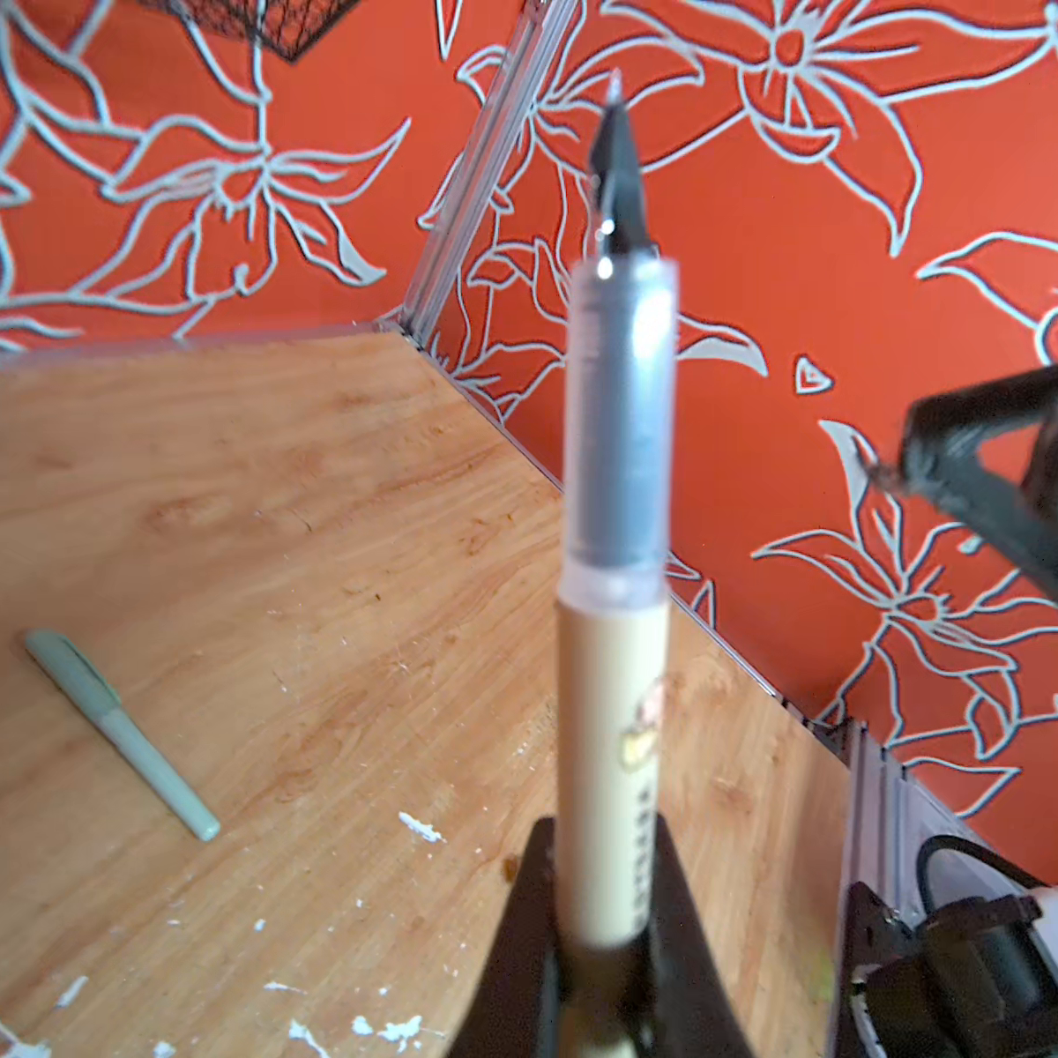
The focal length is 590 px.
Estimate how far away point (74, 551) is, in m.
0.356
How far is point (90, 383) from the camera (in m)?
0.441
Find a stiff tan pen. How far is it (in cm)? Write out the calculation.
Position in the image: (622, 321)
Edge pixels: (562, 565), (663, 567)
Size in pixels = sqrt((663 - 562)^2 + (567 - 565)^2) = 101 px
True size ≈ 1.0 cm
Distance = focal length * true size / size in pixels = 590 * 1.0 / 101 = 5.8 cm
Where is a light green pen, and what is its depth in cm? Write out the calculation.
Position in the image: (53, 648)
Edge pixels: (36, 630), (215, 836)
Size in pixels = sqrt((215 - 36)^2 + (836 - 630)^2) = 273 px
True size ≈ 13.9 cm
Distance = focal length * true size / size in pixels = 590 * 13.9 / 273 = 30.0 cm
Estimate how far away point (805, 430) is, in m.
0.640
